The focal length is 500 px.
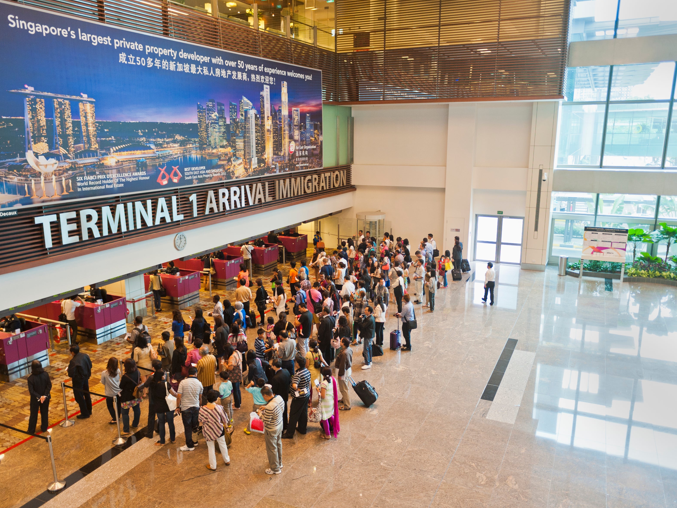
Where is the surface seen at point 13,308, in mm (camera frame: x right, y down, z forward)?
(-5721, 954, 8585)

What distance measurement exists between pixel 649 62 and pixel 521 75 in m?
4.26

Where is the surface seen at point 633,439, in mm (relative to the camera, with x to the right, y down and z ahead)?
(4770, 3010, 8242)

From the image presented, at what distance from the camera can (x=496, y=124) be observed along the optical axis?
64.1 feet

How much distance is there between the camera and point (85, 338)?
1228 cm

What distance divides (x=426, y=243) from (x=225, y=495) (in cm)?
1137

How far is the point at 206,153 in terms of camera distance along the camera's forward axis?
500 inches

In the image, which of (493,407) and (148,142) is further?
(148,142)

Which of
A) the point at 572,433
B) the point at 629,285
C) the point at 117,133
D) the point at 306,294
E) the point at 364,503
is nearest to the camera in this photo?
the point at 364,503

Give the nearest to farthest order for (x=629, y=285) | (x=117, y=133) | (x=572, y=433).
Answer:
(x=572, y=433) → (x=117, y=133) → (x=629, y=285)

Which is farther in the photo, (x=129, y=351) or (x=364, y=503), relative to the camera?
(x=129, y=351)

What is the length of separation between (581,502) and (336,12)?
62.7 feet

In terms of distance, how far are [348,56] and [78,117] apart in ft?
42.4

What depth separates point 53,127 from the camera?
902cm

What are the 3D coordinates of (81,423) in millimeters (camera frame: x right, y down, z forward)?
(-4457, 2938, 8496)

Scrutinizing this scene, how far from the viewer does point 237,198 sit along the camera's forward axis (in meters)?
14.0

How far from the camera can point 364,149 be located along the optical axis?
850 inches

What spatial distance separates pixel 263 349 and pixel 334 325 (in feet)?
6.03

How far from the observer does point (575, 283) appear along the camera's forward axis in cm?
1781

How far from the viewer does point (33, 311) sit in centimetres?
1311

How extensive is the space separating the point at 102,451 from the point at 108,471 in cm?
64

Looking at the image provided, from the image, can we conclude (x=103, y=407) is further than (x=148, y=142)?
No

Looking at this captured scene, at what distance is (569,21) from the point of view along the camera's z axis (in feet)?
56.8
